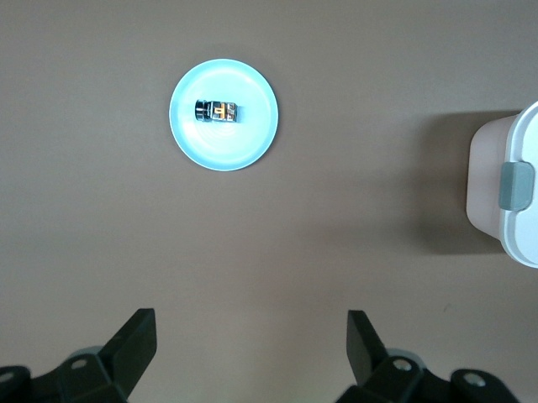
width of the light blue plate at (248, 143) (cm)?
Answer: 18 centimetres
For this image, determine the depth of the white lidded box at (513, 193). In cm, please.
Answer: 43 centimetres
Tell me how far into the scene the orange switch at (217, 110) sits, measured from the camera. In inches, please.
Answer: 21 inches
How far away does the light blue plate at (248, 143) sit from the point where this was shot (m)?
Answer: 0.57 metres
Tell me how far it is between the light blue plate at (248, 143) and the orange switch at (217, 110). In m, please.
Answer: 0.08 metres
